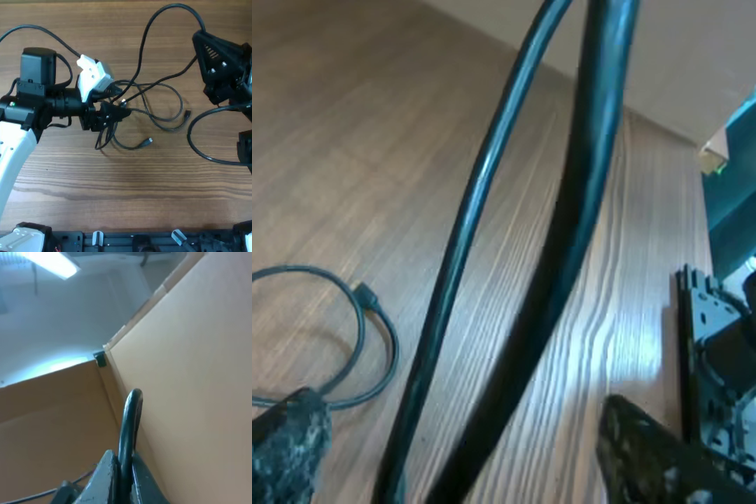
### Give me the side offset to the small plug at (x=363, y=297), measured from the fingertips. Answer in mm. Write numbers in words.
Left ninety-two millimetres

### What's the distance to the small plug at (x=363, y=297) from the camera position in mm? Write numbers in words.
Four hundred two millimetres

